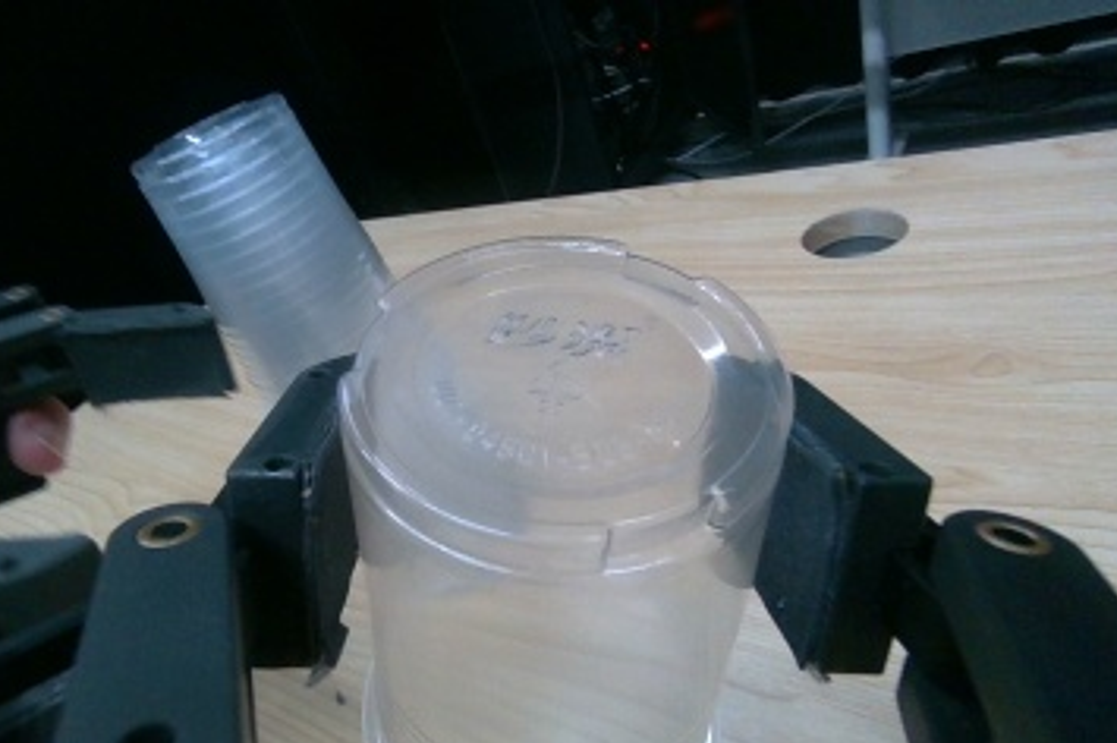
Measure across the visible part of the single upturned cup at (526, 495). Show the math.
Actual size ≈ 4.7 cm
Endpoints: (350, 495), (772, 495)
Size in the image = 772 − 350 = 422 px
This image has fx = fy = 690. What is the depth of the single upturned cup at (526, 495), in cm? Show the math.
Distance from the camera = focal length × actual size ÷ size in the image = 690 × 4.7 ÷ 422 = 7.7 cm
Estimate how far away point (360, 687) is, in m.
0.252
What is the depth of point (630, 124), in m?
1.847
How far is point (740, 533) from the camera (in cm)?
7.3
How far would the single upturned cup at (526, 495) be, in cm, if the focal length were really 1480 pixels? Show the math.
Distance from the camera = focal length × actual size ÷ size in the image = 1480 × 4.7 ÷ 422 = 16.5 cm
